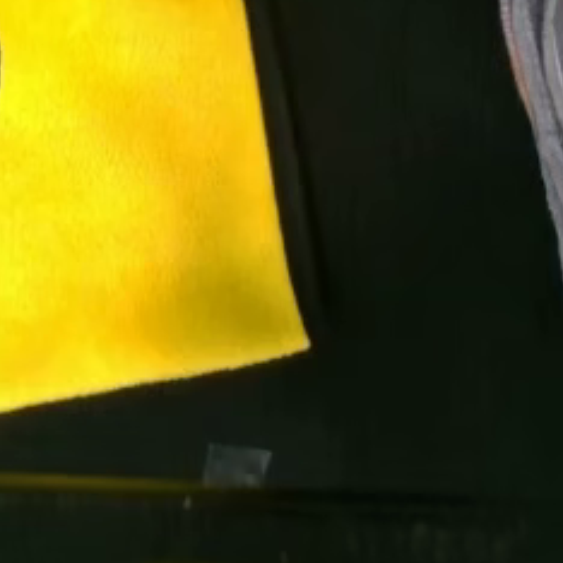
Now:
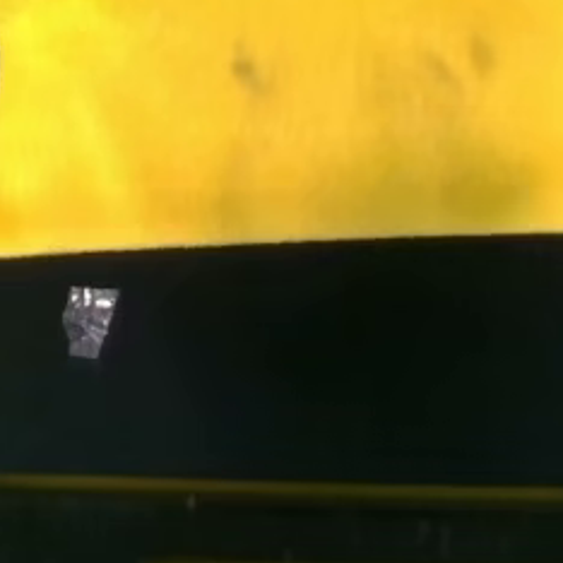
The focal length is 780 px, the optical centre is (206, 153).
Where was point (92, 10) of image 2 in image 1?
out of view
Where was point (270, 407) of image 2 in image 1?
out of view
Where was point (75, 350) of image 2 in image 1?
out of view
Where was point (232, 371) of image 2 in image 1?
out of view
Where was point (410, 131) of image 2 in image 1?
out of view
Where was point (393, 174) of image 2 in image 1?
out of view
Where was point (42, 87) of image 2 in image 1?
out of view
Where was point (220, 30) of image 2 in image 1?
out of view
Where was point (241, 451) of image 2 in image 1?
out of view
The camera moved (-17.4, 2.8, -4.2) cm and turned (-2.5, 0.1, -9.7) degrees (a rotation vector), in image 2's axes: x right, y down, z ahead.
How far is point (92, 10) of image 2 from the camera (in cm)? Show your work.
Same point in image 1: out of view, so can't triangulate
Estimated depth: about 26.3 cm
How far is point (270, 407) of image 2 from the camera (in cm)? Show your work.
Same point in image 1: out of view, so can't triangulate
Estimated depth: about 27.5 cm
